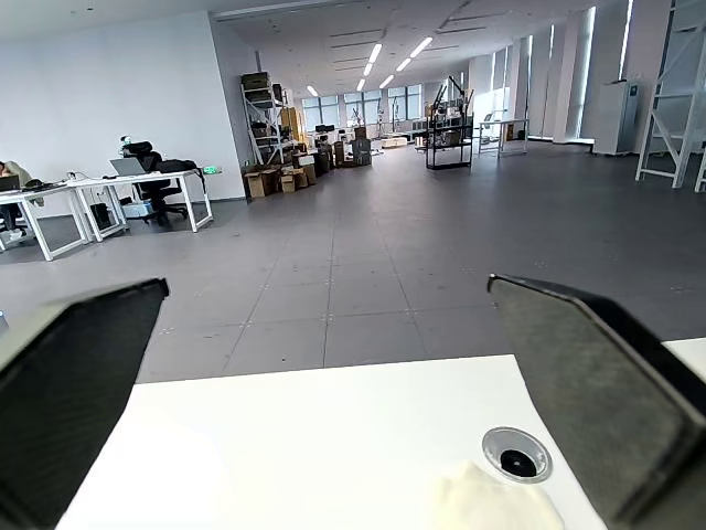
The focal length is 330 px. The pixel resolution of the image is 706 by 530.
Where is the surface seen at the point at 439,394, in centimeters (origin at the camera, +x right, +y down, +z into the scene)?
(11.0, 14.4, 41.5)

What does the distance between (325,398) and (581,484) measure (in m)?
0.40

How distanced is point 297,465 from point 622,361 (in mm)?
359

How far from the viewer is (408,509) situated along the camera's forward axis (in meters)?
0.29

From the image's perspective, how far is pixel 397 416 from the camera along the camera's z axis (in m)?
0.39

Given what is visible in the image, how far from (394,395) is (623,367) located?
0.39 metres

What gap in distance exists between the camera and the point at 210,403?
449mm

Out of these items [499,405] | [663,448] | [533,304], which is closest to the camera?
[663,448]

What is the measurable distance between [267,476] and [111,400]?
0.32m

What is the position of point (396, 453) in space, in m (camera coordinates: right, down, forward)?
(0.047, 0.180, 0.346)

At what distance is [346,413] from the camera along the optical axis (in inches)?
15.93

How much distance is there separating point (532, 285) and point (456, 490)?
30.2 cm

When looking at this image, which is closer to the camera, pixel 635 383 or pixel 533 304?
pixel 635 383

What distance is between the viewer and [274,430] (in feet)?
1.29

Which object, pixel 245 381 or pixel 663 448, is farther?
pixel 245 381

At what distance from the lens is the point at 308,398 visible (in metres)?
0.44

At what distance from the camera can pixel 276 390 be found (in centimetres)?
45.8

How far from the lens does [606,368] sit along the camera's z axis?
2.18 inches

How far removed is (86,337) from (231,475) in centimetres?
34.9

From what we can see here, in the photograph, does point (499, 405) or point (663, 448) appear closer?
point (663, 448)

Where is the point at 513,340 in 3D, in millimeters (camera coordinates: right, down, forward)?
(40, 15, 82)

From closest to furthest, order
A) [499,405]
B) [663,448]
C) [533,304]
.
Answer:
[663,448] → [533,304] → [499,405]

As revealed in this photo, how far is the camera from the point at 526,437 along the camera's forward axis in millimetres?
345
